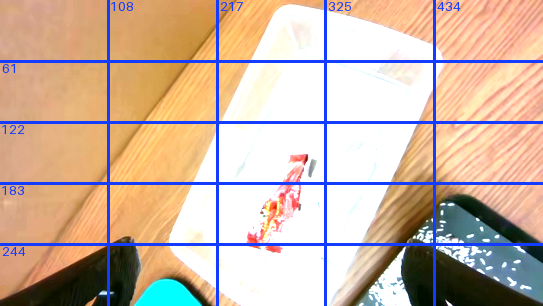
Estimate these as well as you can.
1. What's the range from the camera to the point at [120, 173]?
Approximately 0.483 m.
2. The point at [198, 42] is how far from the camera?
Approximately 0.455 m.
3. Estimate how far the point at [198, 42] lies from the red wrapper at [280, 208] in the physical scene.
Approximately 0.305 m.
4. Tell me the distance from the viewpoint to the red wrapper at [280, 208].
Approximately 0.345 m.
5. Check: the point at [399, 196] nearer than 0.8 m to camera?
Yes.
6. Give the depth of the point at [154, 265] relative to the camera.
Approximately 0.441 m.
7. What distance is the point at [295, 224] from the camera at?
Approximately 0.351 m.
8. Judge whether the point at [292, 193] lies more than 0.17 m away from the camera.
Yes.
